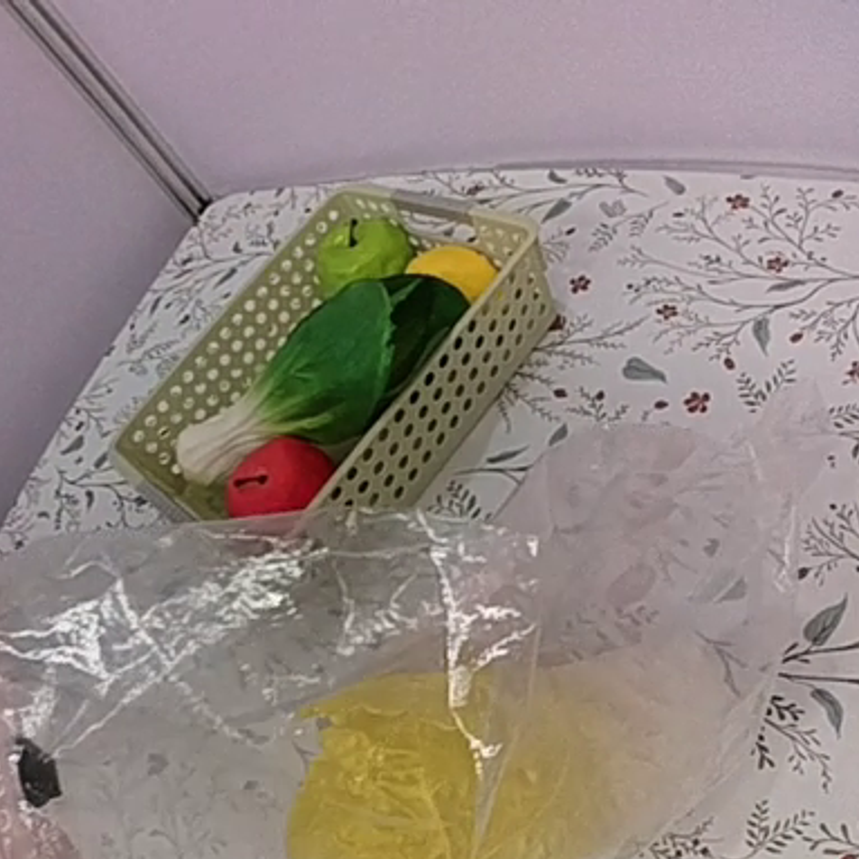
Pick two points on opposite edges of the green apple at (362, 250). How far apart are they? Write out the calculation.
Actual size ~ 7.7 cm
Endpoints: (314, 267), (410, 235)
Apparent size = sqrt((410 - 314)**2 + (267 - 235)**2) = 101 px
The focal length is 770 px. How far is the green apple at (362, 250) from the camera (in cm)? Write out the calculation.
Depth = focal length * actual size / apparent size = 770 * 7.7 / 101 = 58.7 cm
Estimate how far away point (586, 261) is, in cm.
53.0
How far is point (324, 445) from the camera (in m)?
0.470
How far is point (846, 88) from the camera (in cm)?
40.4
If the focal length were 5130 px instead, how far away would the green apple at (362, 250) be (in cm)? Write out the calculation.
Depth = focal length * actual size / apparent size = 5130 * 7.7 / 101 = 391.1 cm
